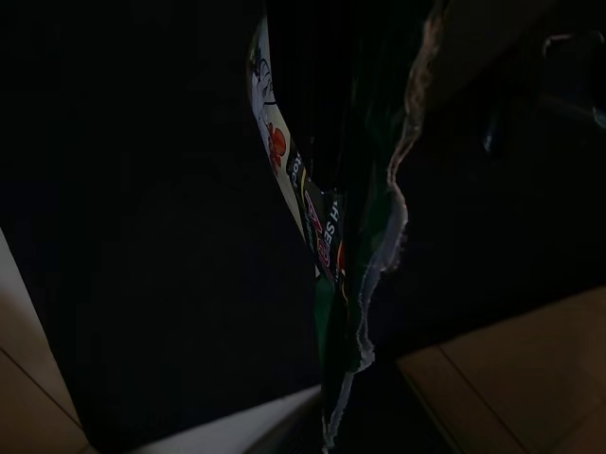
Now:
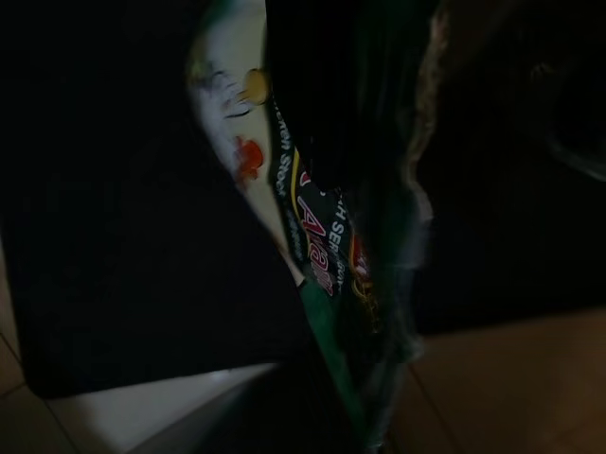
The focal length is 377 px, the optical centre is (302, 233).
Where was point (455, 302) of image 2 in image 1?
[471, 302]
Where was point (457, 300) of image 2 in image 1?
[473, 300]
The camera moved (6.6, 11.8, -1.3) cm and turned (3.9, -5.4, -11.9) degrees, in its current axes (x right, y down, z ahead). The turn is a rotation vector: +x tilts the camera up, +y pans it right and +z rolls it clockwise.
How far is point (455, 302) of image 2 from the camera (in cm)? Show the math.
Same point in image 1: (471, 302)
Lens distortion: small
Corrected for the turn = (471, 302) rotated by (-3.9, 5.4, 11.9) degrees = (497, 372)
Parallax in y = 372 - 302 = 70 px
Pixels from centre = 372 - 233 = 139 px
Depth = (focal length · move down - pixels from centre · move ahead) / parallax = (377 · 11.8 - 139 · (-1.3)) / 70 = (4448.6 - (-180.7)) / 70 = 4629.3 / 70 = 66.1 cm
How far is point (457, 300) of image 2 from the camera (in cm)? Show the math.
Same point in image 1: (473, 300)
Lens distortion: small
Corrected for the turn = (473, 300) rotated by (-3.9, 5.4, 11.9) degrees = (499, 371)
Parallax in y = 371 - 300 = 71 px
Pixels from centre = 371 - 233 = 138 px
Depth = (focal length · move down - pixels from centre · move ahead) / parallax = (377 · 11.8 - 138 · (-1.3)) / 71 = (4448.6 - (-179.4)) / 71 = 4628 / 71 = 65.2 cm
